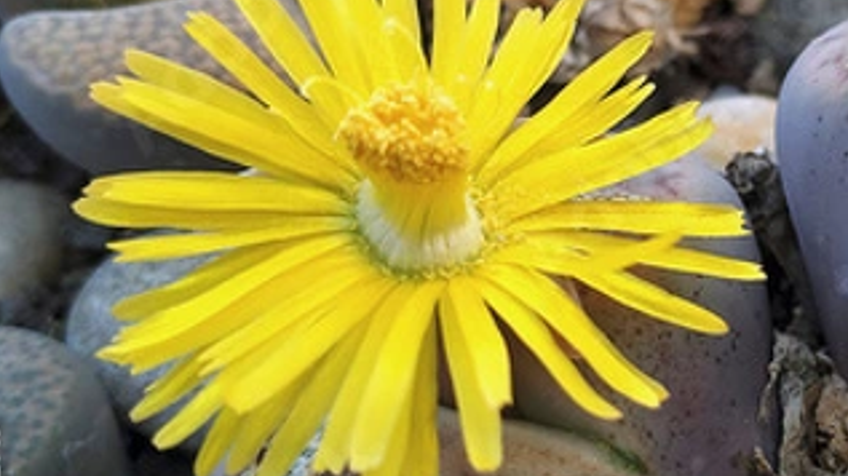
Are the camera and the yellow daisy-like flower at pixel column 394, row 225 separated by more than 6.4 cm? Return a boolean. True
Can you tell me which is farther away, the lithops plant at pixel column 440, row 359 or the surface at column 704, row 52? Farther: the surface at column 704, row 52
Tell me how far into the scene the surface at column 421, row 236 sits, measured from the camera. 11 cm or so.
what is distance of the surface at column 322, row 359 to the camera Depth: 11 cm.
Depth reading at the surface at column 549, row 407? The camera is 12 cm from the surface at column 549, row 407.
What's the distance between the surface at column 704, row 52 and the surface at column 421, row 236? Looks like 6 cm.
